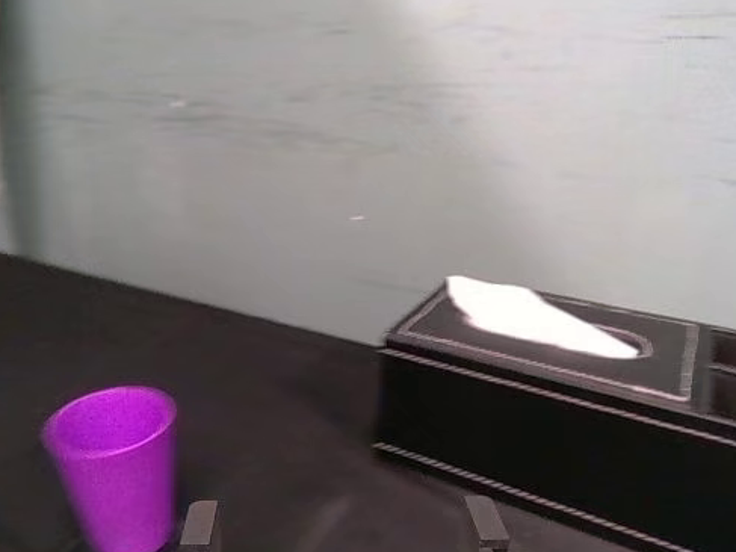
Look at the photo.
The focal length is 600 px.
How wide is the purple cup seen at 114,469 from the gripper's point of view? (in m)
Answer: ~0.060 m
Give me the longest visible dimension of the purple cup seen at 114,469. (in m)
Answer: ~0.096 m
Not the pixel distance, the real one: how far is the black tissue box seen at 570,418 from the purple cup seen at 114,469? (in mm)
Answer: ~244 mm
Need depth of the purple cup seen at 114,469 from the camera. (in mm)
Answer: ~293 mm
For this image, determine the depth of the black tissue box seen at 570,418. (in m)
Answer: ~0.327 m
